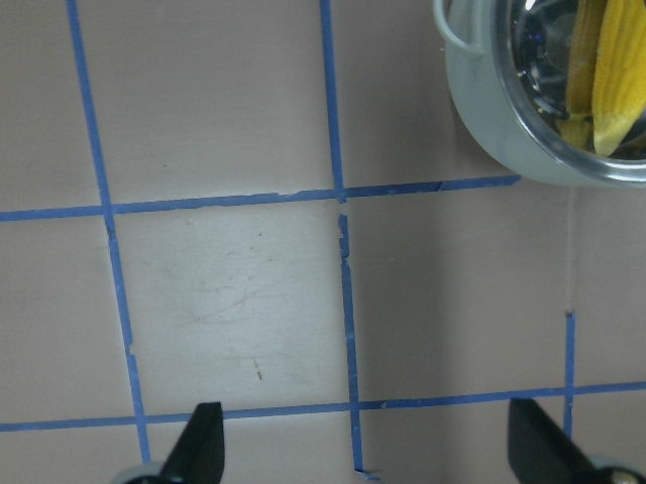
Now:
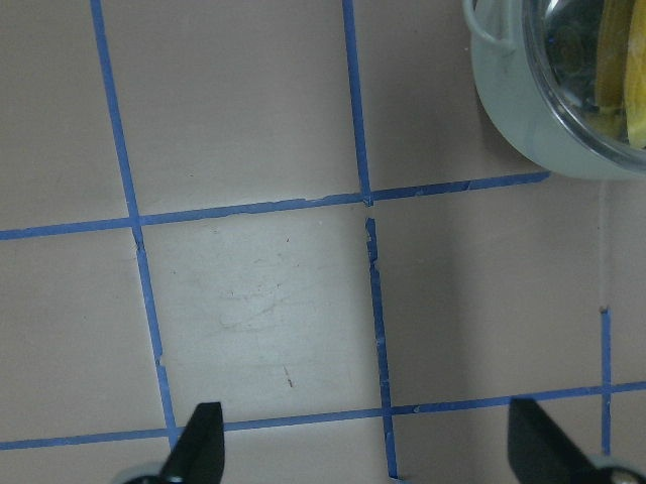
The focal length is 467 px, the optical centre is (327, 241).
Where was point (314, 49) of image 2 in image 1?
[292, 44]
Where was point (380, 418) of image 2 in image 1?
[347, 413]
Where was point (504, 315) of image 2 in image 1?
[472, 314]
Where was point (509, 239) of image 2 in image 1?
[479, 240]
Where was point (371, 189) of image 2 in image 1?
[345, 186]
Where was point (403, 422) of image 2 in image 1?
[370, 417]
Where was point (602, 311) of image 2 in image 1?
[567, 314]
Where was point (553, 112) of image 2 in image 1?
[519, 118]
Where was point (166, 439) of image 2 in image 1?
[134, 426]
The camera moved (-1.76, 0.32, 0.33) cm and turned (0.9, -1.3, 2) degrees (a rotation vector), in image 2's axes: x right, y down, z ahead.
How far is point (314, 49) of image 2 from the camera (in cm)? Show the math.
Match in image 1: (292, 44)
Lens distortion: small
Corrected for the turn = (292, 44) rotated by (-0.9, 1.3, -2) degrees = (296, 54)
Disparity in x = 296 - 314 = -18 px
Pixels from centre = 296 - 327 = -31 px
Depth = (focal length * move right - pixels from centre * move ahead) / disparity = (467 * (-1.76) - (-31) * 0.33) / (-18) = (-821.92 - (-10.23)) / (-18) = -811.69 / (-18) = 45.1 cm
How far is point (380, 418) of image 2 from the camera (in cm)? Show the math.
Match in image 1: (347, 413)
Lens distortion: small
Corrected for the turn = (347, 413) rotated by (-0.9, 1.3, -2) degrees = (364, 421)
Disparity in x = 364 - 380 = -16 px
Pixels from centre = 364 - 327 = 37 px
Depth = (focal length * move right - pixels from centre * move ahead) / disparity = (467 * (-1.76) - 37 * 0.33) / (-16) = (-821.92 - 12.21) / (-16) = -834.13 / (-16) = 52.1 cm
